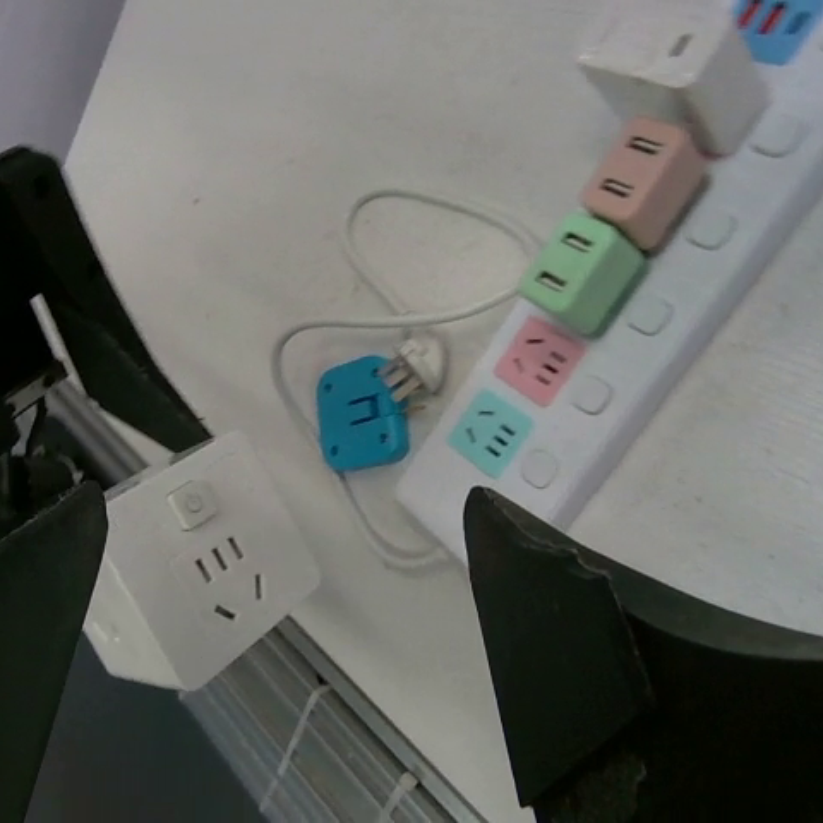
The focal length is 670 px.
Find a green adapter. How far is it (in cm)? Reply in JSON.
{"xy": [588, 270], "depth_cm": 26.4}
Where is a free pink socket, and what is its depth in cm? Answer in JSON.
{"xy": [542, 355], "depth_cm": 31.9}
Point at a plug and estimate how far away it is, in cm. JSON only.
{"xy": [648, 179], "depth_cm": 25.4}
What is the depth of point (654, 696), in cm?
6.7
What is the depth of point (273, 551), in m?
0.210
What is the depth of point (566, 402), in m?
0.309
